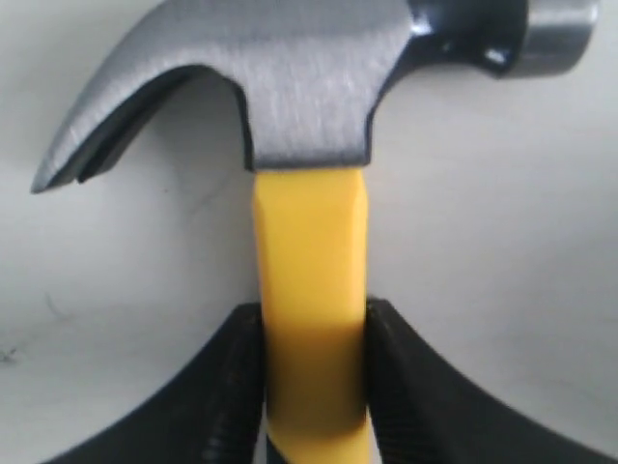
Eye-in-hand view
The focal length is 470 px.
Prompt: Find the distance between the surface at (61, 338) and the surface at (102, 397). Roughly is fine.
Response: That's roughly 2cm.

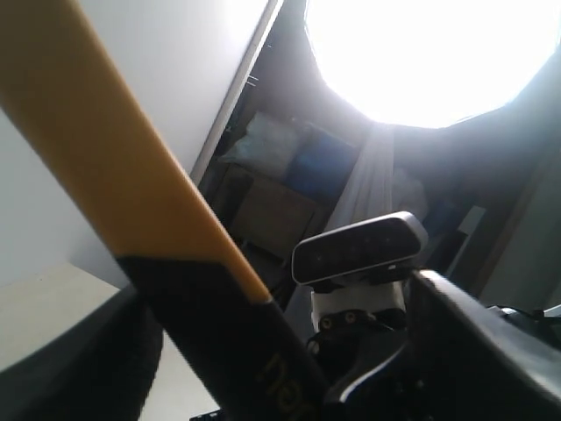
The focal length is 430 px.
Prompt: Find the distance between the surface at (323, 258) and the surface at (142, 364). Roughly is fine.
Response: That's roughly 14cm.

